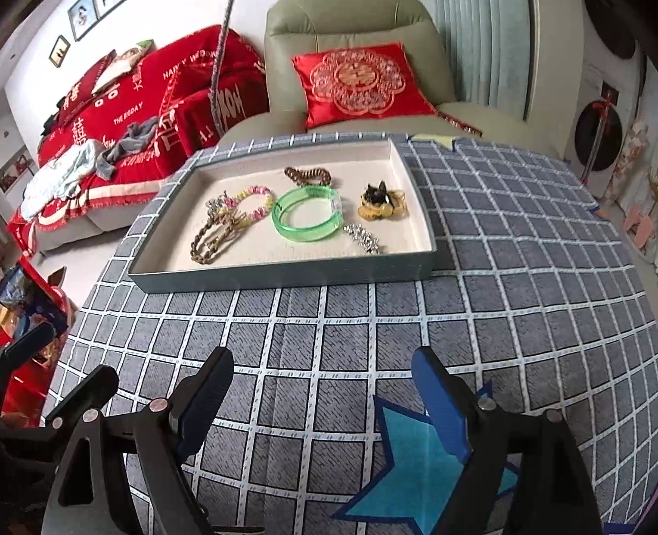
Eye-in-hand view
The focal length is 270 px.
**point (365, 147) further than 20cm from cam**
Yes.

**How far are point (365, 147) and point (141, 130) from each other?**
124cm.

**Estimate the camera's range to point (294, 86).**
85cm.

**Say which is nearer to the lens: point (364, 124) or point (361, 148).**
Point (361, 148).

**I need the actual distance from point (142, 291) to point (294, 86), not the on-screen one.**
95cm.

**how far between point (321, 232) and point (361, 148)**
16cm.

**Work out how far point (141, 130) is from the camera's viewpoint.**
93cm.

